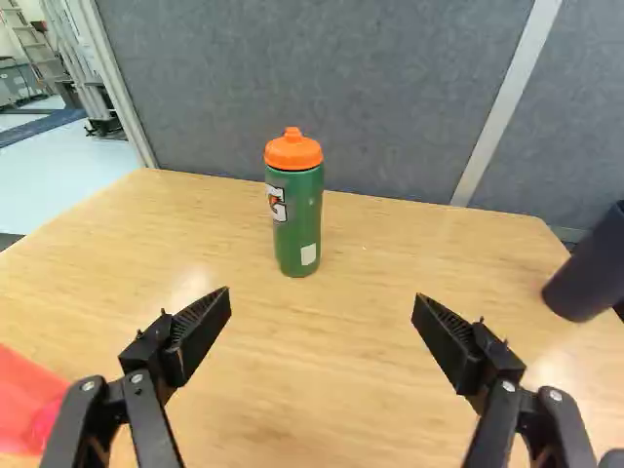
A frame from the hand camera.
Q1. Can u tell how long the green bottle is
[millimeters]
A1. 217

Q2. how wide the green bottle is? [millimeters]
A2. 67

Q3. At what distance from the camera does the green bottle appear? [millimeters]
A3. 259

Q4. depth from camera for the black cup
[millimeters]
A4. 309

